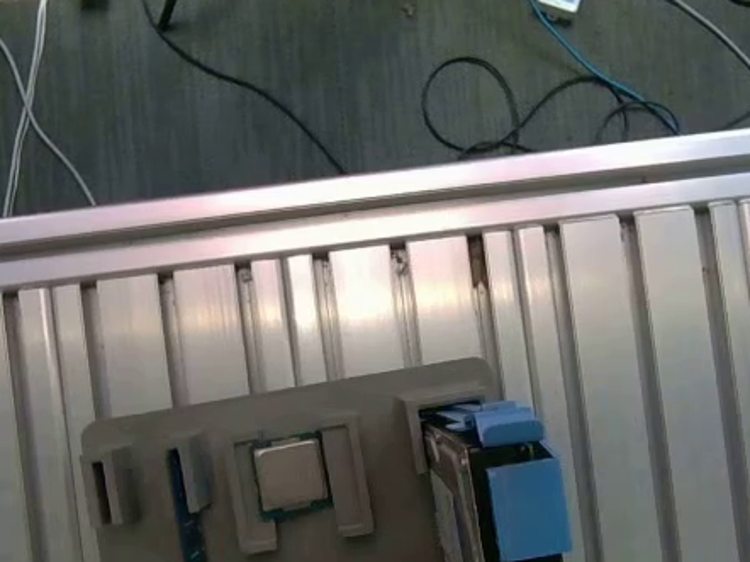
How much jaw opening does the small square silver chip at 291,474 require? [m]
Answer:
0.032
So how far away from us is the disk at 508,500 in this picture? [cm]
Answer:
18.4
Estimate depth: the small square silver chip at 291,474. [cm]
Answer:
32.5
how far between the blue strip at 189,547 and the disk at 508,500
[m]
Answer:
0.184
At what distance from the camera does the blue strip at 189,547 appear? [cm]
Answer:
31.2
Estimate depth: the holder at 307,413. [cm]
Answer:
33.4
